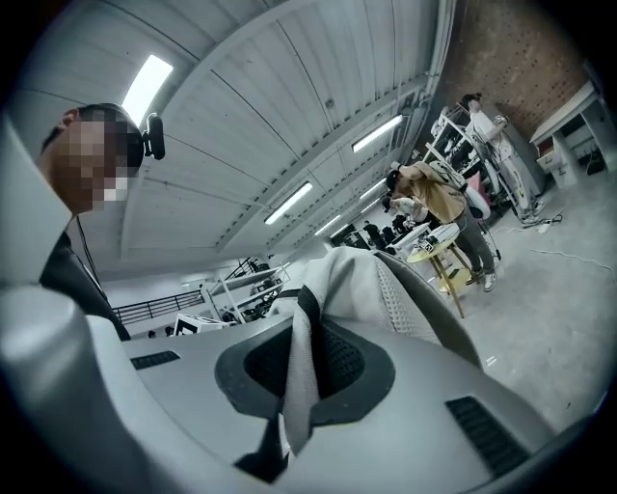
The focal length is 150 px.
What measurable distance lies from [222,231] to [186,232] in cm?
76.1

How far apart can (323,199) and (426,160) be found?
10.218 ft

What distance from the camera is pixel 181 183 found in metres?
1.459

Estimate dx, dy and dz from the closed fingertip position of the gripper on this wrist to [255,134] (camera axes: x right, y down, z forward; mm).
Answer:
(-682, -1414, 1458)

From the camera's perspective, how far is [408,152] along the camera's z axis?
3.885m

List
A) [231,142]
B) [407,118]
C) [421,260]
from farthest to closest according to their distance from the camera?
[407,118]
[231,142]
[421,260]

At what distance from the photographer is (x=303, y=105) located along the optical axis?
1.511m

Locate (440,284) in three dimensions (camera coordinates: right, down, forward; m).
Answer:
(1.466, 0.486, 1.286)

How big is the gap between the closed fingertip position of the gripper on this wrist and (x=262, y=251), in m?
4.705

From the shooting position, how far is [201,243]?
2735 millimetres

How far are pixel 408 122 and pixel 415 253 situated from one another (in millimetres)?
3263

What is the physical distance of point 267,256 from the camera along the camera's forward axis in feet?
14.933

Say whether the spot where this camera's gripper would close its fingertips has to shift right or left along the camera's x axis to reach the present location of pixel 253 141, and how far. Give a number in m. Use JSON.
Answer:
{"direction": "left", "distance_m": 0.738}

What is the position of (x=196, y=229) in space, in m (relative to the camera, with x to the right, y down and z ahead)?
(-2.101, -0.219, 2.299)

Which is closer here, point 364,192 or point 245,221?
point 245,221

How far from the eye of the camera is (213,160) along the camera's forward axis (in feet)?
4.982

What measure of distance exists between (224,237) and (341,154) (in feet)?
10.531

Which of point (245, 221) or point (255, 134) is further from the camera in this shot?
point (245, 221)

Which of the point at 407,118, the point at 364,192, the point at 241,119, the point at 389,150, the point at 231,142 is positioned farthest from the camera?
the point at 364,192

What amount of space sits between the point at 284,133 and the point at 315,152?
67.3cm

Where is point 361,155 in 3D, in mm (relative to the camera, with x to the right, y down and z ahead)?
(1320, -2197, 3345)

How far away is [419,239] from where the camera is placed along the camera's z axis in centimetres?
132.8

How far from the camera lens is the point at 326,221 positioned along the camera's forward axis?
532.9cm

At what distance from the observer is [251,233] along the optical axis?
145.25 inches

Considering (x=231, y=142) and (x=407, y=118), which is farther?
(x=407, y=118)

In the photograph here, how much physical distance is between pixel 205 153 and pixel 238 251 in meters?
2.882

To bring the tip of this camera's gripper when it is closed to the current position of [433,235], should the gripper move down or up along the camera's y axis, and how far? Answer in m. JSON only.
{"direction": "up", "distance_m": 0.099}
